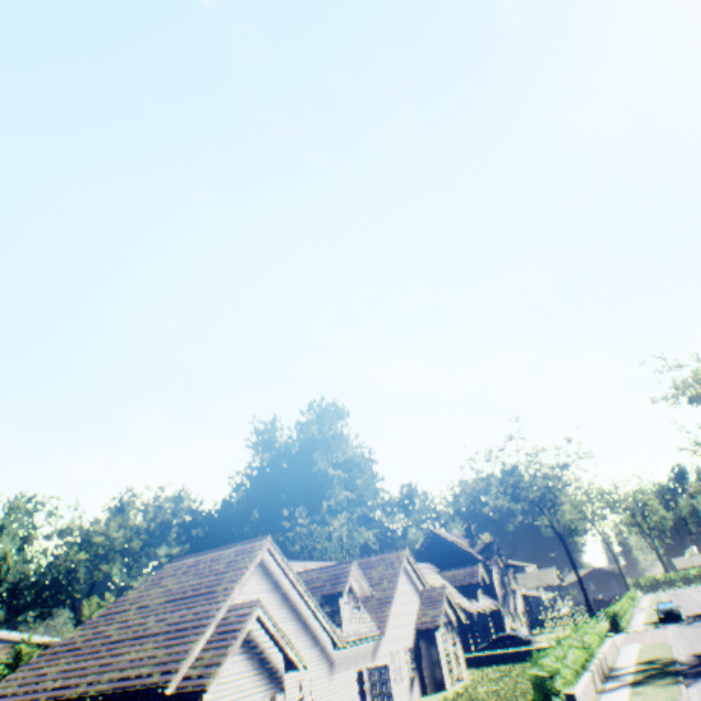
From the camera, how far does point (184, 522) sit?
79723 millimetres

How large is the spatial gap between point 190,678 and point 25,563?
71.6 metres

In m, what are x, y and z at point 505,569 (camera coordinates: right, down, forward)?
(17.17, 24.22, 56.12)

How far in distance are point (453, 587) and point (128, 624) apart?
33.6 meters

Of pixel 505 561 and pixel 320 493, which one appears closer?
pixel 505 561

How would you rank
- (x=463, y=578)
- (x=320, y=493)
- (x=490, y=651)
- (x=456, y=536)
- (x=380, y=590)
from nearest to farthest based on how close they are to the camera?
1. (x=380, y=590)
2. (x=490, y=651)
3. (x=463, y=578)
4. (x=456, y=536)
5. (x=320, y=493)

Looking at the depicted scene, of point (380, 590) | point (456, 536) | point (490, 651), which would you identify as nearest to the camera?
point (380, 590)

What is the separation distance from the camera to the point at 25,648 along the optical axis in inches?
1502

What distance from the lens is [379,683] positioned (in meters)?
25.3

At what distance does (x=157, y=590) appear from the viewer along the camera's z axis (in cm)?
2146

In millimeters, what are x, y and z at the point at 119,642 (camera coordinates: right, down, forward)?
(-8584, 10803, 18854)

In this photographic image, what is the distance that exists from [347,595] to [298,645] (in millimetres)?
5470

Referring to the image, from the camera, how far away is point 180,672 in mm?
15782

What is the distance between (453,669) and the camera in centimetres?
3395

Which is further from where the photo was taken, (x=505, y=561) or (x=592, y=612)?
(x=592, y=612)

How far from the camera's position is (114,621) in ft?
67.5

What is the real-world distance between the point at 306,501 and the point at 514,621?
119 ft

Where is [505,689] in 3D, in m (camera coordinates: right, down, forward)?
(8.09, 17.67, 26.91)

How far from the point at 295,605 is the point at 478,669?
21.5 metres

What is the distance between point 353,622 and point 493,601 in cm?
2769

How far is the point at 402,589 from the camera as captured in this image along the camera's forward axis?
32.2m

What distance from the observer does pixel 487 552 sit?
52689 millimetres

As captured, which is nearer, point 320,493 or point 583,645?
point 583,645
